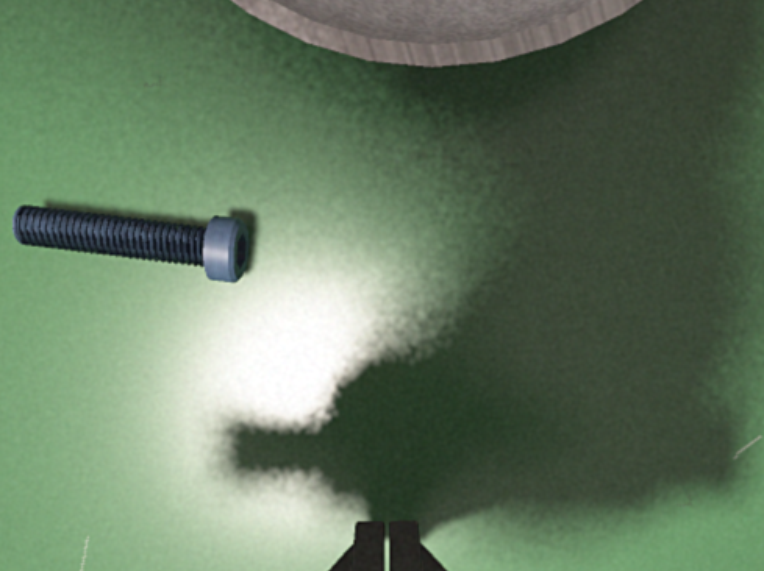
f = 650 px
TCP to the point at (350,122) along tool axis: 10 millimetres.
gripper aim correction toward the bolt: Left: 46 millimetres, up: 61 millimetres.
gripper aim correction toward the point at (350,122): Left: 7 millimetres, up: 83 millimetres.
